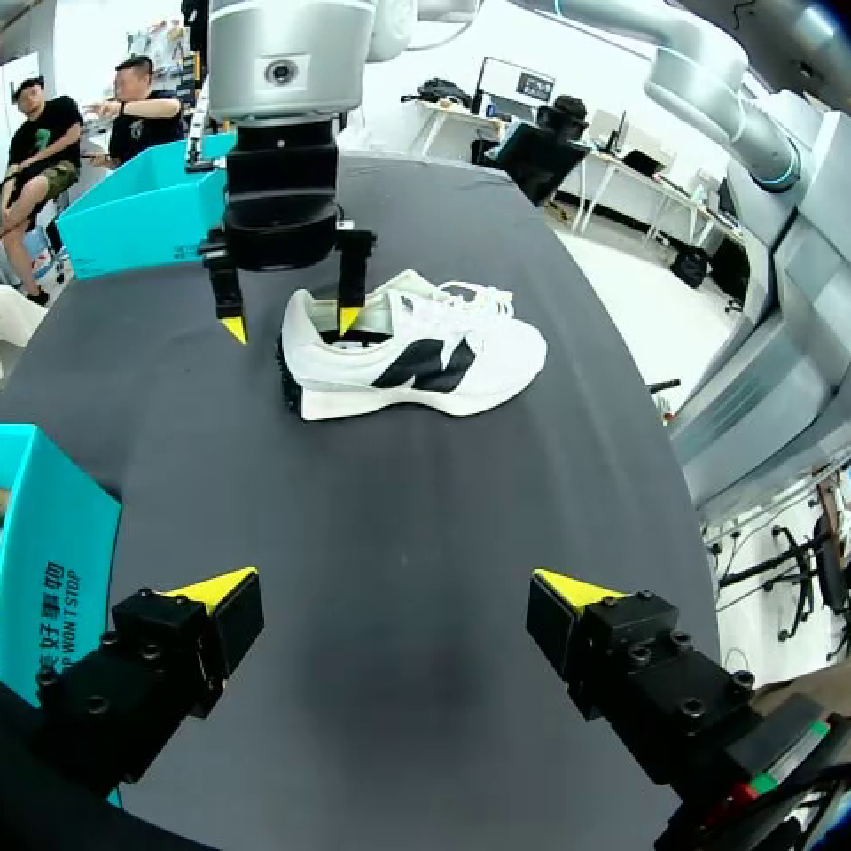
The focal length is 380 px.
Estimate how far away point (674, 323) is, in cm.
203.8
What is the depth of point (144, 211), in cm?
38.4
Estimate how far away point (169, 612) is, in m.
0.063
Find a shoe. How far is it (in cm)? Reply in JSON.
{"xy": [433, 346], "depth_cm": 32.9}
